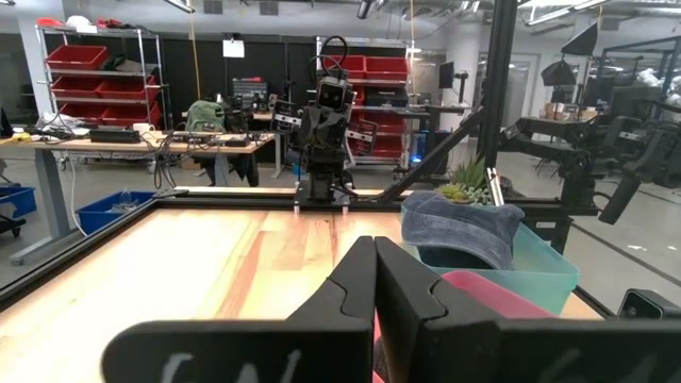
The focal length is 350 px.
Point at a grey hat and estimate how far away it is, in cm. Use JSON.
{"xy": [469, 229], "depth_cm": 47.1}
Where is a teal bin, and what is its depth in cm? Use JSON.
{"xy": [543, 280], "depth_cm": 39.8}
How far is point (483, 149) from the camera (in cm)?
69.8
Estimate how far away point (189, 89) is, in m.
4.53
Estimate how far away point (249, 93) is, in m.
4.50
